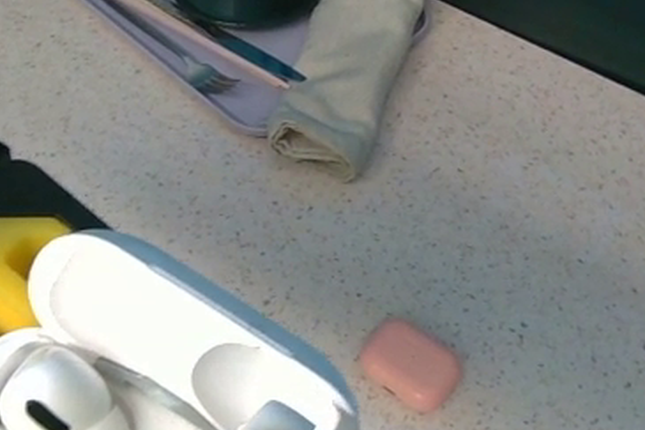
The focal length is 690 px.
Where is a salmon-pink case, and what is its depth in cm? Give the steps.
Pixel: (410, 363)
Opposite edges: (368, 336), (453, 393)
Size in pixels = sqrt((453 - 368)^2 + (393 - 336)^2) = 102 px
Physical size: about 6.1 cm
Depth = focal length * physical size / size in pixels = 690 * 6.1 / 102 = 41.3 cm
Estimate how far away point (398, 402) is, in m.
0.429
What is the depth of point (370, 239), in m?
0.499
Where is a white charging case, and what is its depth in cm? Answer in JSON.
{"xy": [16, 370], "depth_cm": 10.7}
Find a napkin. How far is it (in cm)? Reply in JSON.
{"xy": [352, 61], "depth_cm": 56.5}
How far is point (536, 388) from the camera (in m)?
0.432
